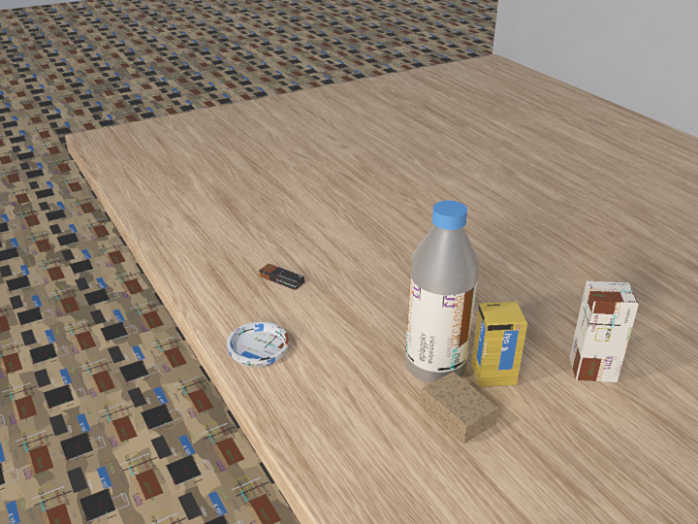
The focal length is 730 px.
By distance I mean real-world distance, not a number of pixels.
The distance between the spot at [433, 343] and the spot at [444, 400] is 55 millimetres.
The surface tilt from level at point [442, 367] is 90 degrees.
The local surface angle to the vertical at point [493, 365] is 0 degrees.
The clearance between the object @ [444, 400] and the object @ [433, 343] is 8 millimetres.
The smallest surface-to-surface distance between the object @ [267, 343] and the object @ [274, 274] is 78 millimetres.
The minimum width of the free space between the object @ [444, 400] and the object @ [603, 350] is 106 millimetres.
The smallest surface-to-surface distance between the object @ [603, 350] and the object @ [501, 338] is 60 millimetres.
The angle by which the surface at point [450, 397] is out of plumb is 90 degrees.
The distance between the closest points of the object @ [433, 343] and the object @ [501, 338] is 5 millimetres.
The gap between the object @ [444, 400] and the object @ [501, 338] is 22 millimetres.
